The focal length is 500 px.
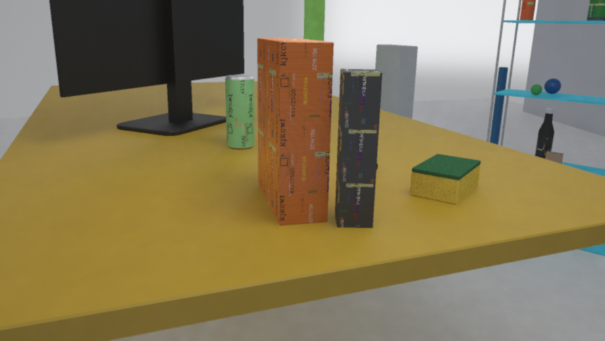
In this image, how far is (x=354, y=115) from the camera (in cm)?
54.2

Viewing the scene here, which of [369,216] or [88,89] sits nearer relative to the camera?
[369,216]

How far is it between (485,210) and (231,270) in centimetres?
35.2

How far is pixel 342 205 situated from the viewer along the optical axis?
0.570m

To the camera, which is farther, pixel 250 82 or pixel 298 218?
pixel 250 82

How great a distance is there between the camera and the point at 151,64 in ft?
3.475

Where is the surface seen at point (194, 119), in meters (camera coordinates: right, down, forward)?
(-0.255, -0.120, 1.175)

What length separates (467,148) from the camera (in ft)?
3.220

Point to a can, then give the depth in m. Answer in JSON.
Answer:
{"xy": [240, 111], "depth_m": 0.912}

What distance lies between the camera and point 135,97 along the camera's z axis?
5.216 feet

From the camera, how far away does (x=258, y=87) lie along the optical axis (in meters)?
0.677

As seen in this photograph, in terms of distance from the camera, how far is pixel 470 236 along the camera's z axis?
0.561 meters

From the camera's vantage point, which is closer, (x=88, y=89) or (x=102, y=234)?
(x=102, y=234)

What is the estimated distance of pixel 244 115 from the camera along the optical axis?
0.915 m

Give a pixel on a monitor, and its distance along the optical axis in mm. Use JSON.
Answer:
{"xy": [148, 52], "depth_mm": 1047}

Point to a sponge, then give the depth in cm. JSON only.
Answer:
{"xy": [445, 178], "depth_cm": 66.2}

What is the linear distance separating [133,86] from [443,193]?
672 mm

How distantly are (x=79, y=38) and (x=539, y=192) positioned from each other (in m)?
0.802

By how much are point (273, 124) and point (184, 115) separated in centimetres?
60.3

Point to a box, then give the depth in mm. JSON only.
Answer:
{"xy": [294, 127], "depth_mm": 552}

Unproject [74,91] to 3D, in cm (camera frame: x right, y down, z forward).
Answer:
(-40.8, -14.2, 89.5)
